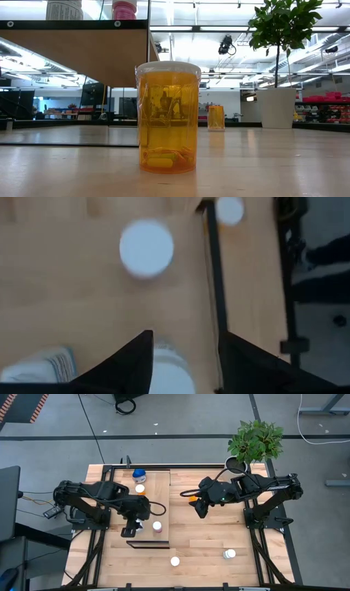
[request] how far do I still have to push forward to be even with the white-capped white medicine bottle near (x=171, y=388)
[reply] Approx. 2.6 cm.
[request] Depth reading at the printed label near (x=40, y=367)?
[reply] The depth is 15.0 cm.
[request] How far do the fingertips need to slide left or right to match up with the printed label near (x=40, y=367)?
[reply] 9.7 cm left or so.
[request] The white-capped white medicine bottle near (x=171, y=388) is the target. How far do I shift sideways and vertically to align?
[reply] Slide 0.9 cm left and 5.1 cm down.
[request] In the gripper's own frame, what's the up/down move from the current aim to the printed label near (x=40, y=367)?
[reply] Offset is 3.6 cm down.
